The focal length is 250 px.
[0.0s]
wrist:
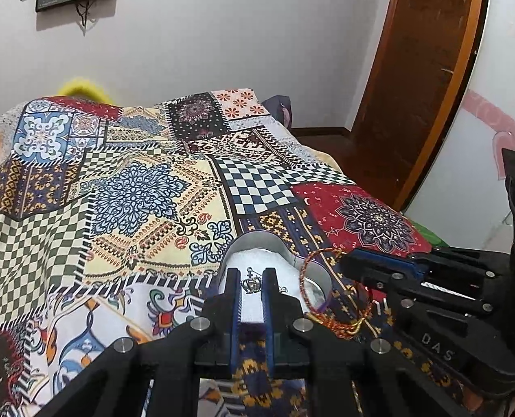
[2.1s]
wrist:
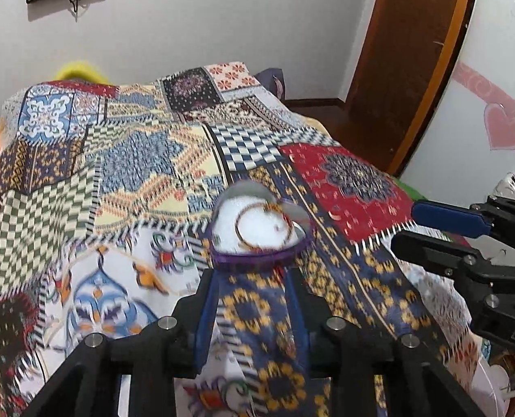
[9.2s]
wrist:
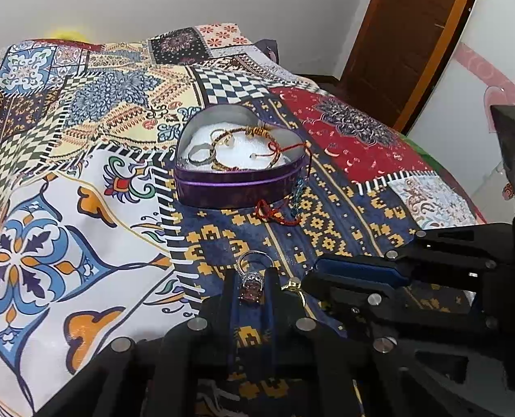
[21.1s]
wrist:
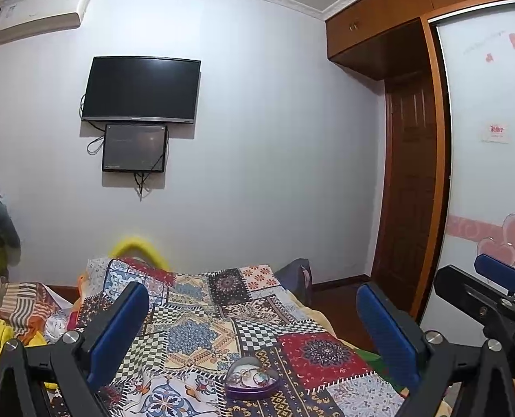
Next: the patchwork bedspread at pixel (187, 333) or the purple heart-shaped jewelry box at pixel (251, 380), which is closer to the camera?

the purple heart-shaped jewelry box

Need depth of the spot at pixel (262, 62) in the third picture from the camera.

about 0.53 m

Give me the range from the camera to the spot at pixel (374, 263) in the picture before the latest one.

about 0.13 m

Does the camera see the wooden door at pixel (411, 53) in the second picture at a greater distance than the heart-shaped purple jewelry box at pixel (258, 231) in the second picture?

yes

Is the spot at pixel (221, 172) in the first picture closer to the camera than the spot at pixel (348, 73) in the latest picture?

yes

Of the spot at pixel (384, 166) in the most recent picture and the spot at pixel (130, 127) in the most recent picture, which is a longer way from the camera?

the spot at pixel (384, 166) in the most recent picture

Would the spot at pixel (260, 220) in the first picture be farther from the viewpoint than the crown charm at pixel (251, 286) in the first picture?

yes

